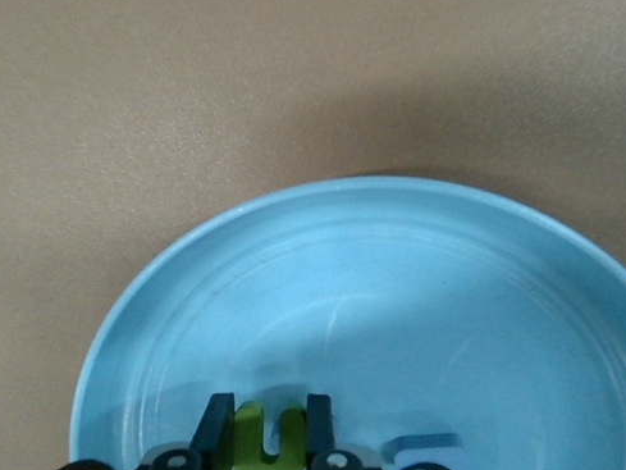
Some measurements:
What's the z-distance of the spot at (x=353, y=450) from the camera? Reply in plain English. From where the picture was taken, the spot at (x=353, y=450) is about 15.0 cm away.
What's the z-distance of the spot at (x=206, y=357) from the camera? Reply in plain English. From where the picture was taken, the spot at (x=206, y=357) is about 17.4 cm away.
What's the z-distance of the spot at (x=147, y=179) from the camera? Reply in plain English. From where the picture was taken, the spot at (x=147, y=179) is about 16.9 cm away.
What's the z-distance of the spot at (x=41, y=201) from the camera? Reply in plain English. From where the picture was taken, the spot at (x=41, y=201) is about 17.4 cm away.
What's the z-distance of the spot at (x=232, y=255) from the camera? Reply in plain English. From where the picture was taken, the spot at (x=232, y=255) is about 16.0 cm away.
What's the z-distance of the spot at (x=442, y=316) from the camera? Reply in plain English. From where the picture was taken, the spot at (x=442, y=316) is about 16.5 cm away.
